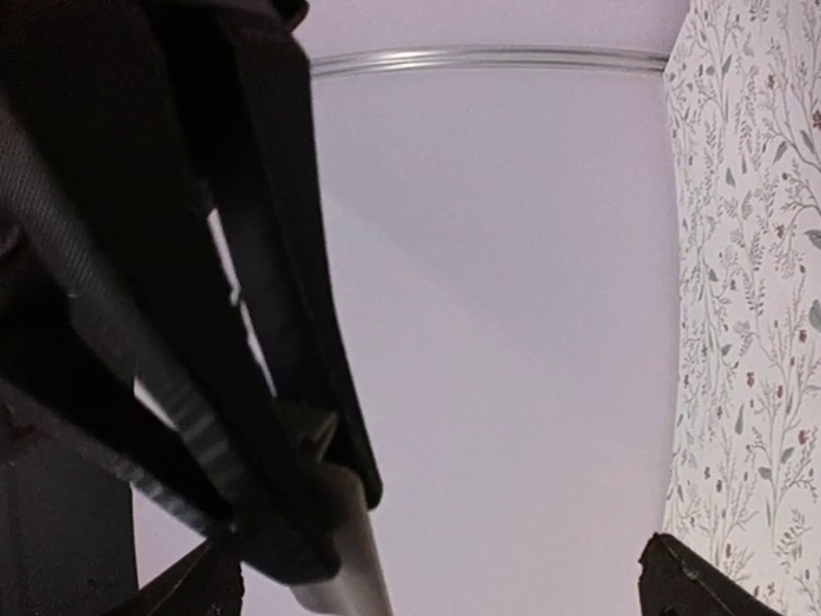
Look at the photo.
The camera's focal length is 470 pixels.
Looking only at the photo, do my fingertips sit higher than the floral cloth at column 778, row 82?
No.
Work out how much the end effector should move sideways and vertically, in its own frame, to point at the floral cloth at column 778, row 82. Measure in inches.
Move the gripper 11.5in right and 5.9in up.
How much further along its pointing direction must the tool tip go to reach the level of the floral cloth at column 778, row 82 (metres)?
About 0.300m, forward only.
